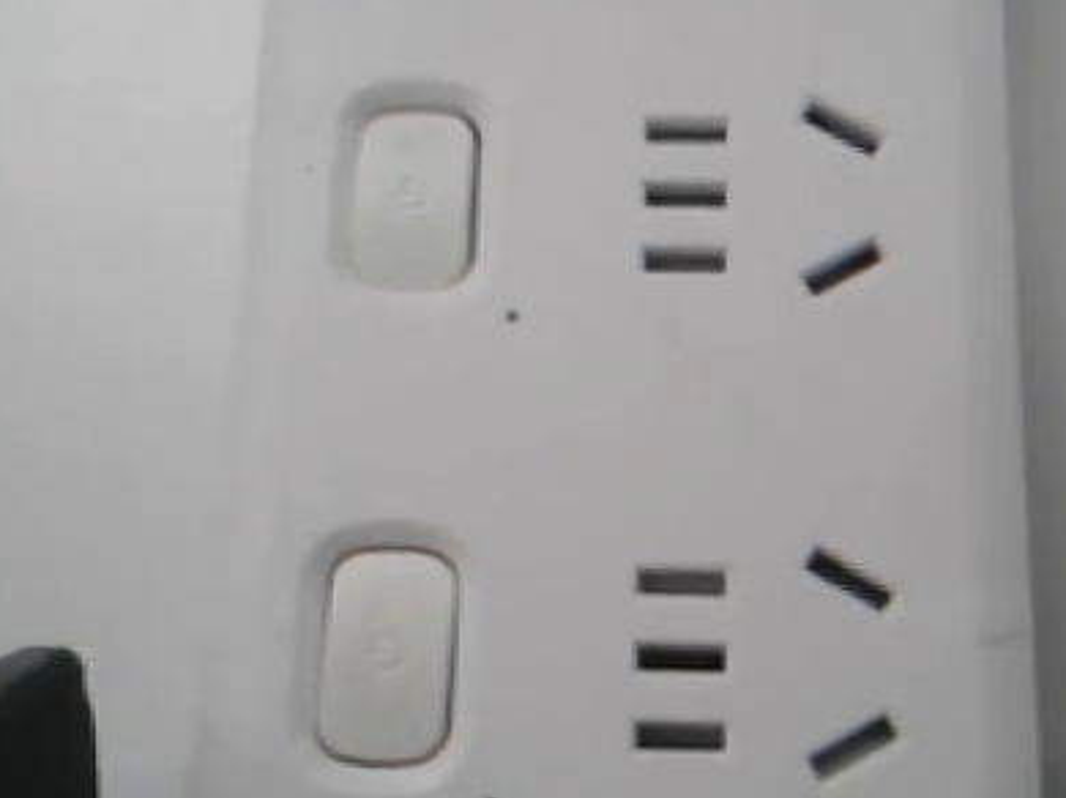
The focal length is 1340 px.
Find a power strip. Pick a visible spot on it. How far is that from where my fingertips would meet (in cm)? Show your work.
Where the fingertips would meet: at (636, 789), depth ≈ 12.0 cm
Power strip: at (619, 752), depth ≈ 10.0 cm
Forward = object depth - fingertip depth = 10.0 - 12.0 = -2.0 cm
Right of the fingertips ≈ -0.2 cm
Down from the fingertips ≈ -0.8 cm
Distance = √(forward² + right² + down²) = √((-2.0)² + (-0.2)² + (-0.8)²) = 2.2 cm
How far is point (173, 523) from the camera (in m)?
0.144
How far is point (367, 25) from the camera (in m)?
0.115
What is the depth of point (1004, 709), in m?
0.101
